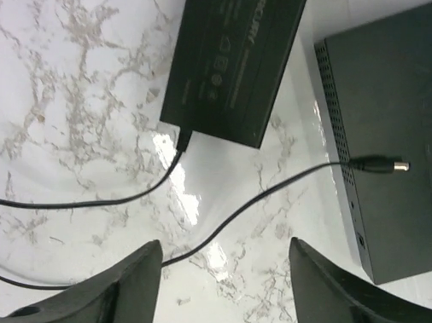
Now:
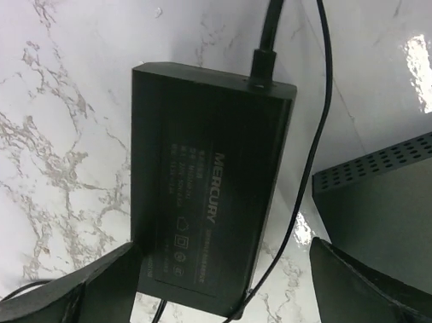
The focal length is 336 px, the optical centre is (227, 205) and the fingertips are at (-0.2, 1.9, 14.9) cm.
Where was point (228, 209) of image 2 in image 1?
[265, 33]
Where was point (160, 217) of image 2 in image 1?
[205, 38]
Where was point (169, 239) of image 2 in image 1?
[210, 61]
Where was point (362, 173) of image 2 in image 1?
[355, 30]
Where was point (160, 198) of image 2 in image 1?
[209, 18]
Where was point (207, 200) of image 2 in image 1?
[250, 20]
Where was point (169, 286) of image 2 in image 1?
[199, 115]
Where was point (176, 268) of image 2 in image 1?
[210, 93]
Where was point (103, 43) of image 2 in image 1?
out of view
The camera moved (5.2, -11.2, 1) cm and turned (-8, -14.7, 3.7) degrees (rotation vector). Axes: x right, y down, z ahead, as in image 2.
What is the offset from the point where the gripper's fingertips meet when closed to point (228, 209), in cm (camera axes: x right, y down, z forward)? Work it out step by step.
Same point in image 1: (265, 33)
Lens distortion: small
With the camera's turn undone = (265, 33) rotated by (8, 14.7, -3.7) degrees = (350, -51)
Shift in y = -51 - 209 = -260 px
Pixels from centre = -51 - 205 = -256 px
Depth = (focal length · move down - pixels from centre · move ahead) / shift = (336 · (-11.2) - (-256) · 1) / (-260) = (-3763.2 - (-256)) / (-260) = -3507.2 / (-260) = 13.5 cm
Right of the camera = (x - centre x) · depth / focal length = (228 - 227) · 13.5 / 336 = 0.0 cm
Down from the camera = (y - centre y) · depth / focal length = (209 - 205) · 13.5 / 336 = 0.2 cm
From the fingertips = (right, down, depth) - fingertips = (0.0, 0.2, 13.5) - (-0.2, 1.9, 14.9) = (0.2, -1.7, -1.4) cm
If I closed now, would that point be between the fingertips? no
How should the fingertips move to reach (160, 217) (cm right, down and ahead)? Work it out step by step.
Same point in image 1: (205, 38)
Lens distortion: small
With the camera's turn undone = (205, 38) rotated by (8, 14.7, -3.7) degrees = (280, -29)
Shift in y = -29 - 217 = -246 px
Pixels from centre = -29 - 205 = -234 px
Depth = (focal length · move down - pixels from centre · move ahead) / shift = (336 · (-11.2) - (-234) · 1) / (-246) = (-3763.2 - (-234)) / (-246) = -3529.2 / (-246) = 14.3 cm
Right of the camera = (x - centre x) · depth / focal length = (160 - 227) · 14.3 / 336 = -2.9 cm
Down from the camera = (y - centre y) · depth / focal length = (217 - 205) · 14.3 / 336 = 0.5 cm
From the fingertips = (right, down, depth) - fingertips = (-2.9, 0.5, 14.3) - (-0.2, 1.9, 14.9) = (-2.7, -1.4, -0.6) cm
If I closed now, would that point be between the fingertips? maybe
